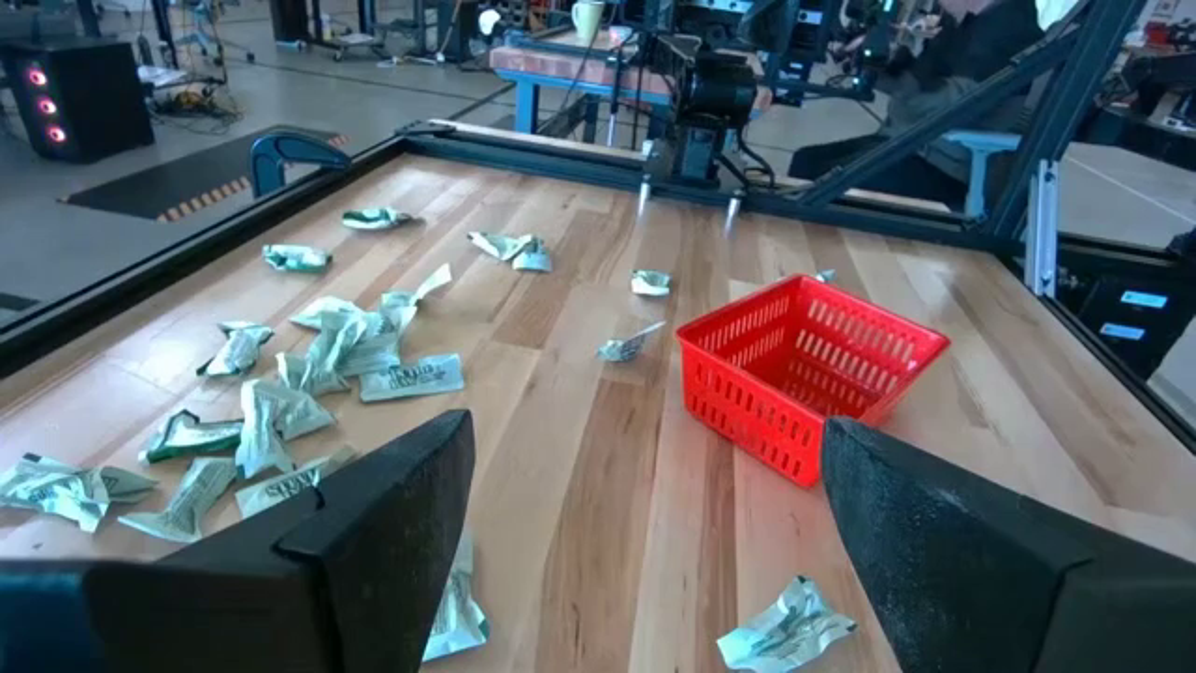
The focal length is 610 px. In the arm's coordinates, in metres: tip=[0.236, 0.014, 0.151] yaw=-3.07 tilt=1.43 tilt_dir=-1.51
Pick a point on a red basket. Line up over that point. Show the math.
Red basket: at (798, 356)
Where the gripper would land: below the image
Error right in the image ≈ 0.151 m
Error up in the image ≈ 0.306 m
Image right, in the arm's axes = (cos(yaw), sin(yaw)) = (cos(-3.07), sin(-3.07)) = (-0.997, -0.072)
Image up, in the arm's axes = (-sin(yaw), cos(yaw)) = (0.072, -0.997)
Move = error right · image right + error up · image up = 0.151 · (-0.997, -0.072) + 0.306 · (0.072, -0.997) = (-0.129, -0.316) m
New position = tip + move = (0.236, 0.014) + (-0.129, -0.316) = (0.107, -0.302) m
Distance to move = √((-0.129)² + (-0.316)²) = 0.341 m
Already lined up (within 0.02 m)? 0.341 ≥ 0.02, so no
